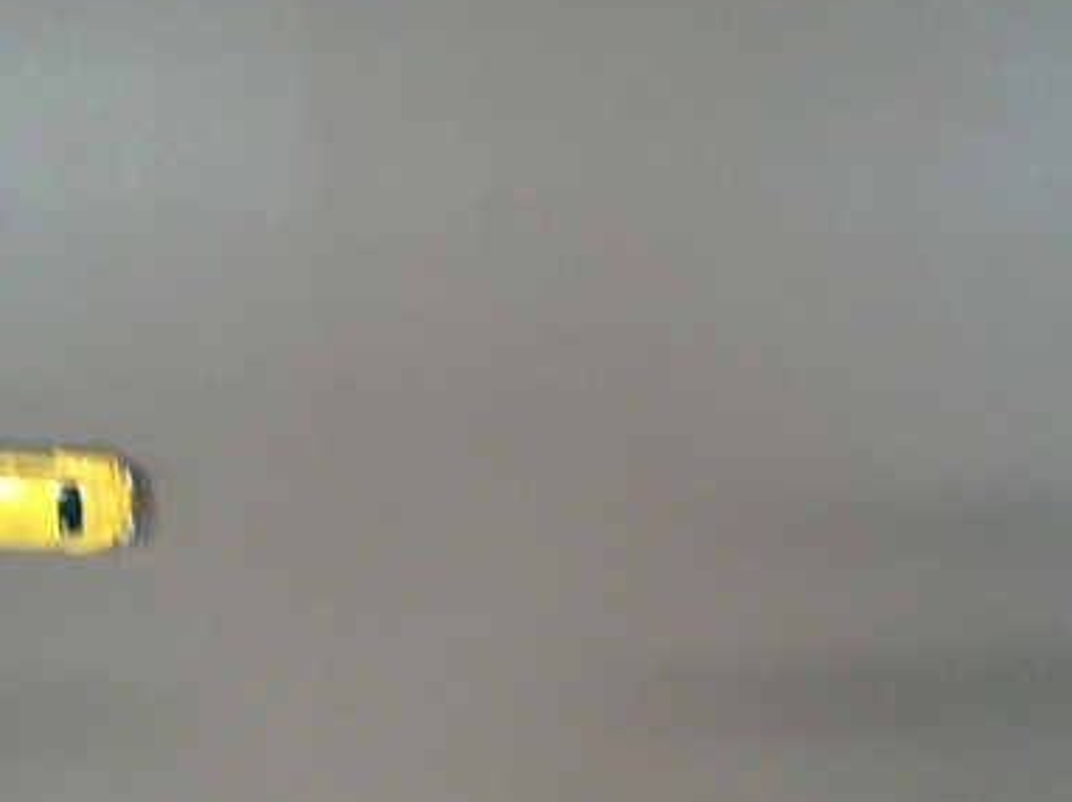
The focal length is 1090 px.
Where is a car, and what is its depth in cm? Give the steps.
Position in the image: (21, 497)
Edges: (20, 551), (25, 453)
Size in the image = √((25 - 20)² + (551 - 453)²) = 98 px
Actual size ≈ 4.6 cm
Depth = focal length · actual size / size in the image = 1090 · 4.6 / 98 = 51.2 cm
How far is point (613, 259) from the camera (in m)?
0.491
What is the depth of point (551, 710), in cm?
54.8
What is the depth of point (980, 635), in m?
0.528
